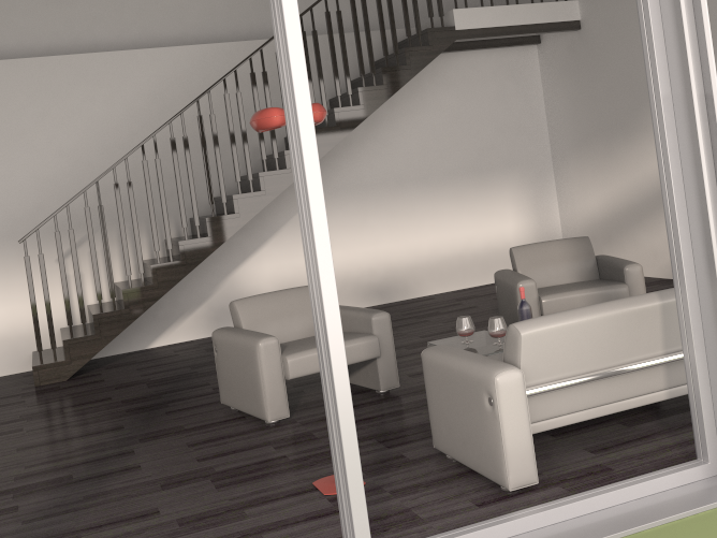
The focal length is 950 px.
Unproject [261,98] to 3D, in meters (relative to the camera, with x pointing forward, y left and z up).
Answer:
(9.98, 1.03, 1.80)

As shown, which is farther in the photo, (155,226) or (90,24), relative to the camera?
(90,24)

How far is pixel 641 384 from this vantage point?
440cm

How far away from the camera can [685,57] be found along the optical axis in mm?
3658

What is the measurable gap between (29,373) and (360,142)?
160 inches

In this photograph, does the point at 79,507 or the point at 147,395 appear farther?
the point at 147,395

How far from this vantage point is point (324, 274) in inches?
129

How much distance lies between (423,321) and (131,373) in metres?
2.65

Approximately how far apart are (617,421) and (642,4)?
2.20 m

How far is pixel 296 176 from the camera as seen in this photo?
333 cm

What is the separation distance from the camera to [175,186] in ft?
32.0

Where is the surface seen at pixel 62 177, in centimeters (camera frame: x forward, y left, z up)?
(941, 289, 90)

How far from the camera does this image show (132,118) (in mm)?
9588

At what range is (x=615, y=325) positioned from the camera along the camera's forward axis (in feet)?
13.9

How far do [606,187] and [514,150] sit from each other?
1.29 metres

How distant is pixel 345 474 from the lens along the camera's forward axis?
3351 millimetres

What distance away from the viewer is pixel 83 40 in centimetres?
1035

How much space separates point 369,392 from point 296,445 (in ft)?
3.60

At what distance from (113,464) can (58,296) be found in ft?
14.0

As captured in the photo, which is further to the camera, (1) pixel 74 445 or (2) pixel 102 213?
(2) pixel 102 213

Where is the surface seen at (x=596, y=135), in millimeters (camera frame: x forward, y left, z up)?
(10140, -2581, 1439)

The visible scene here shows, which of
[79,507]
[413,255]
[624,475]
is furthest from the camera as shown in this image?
[413,255]

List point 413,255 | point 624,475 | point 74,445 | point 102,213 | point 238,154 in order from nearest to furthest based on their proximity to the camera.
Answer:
point 624,475
point 74,445
point 102,213
point 238,154
point 413,255
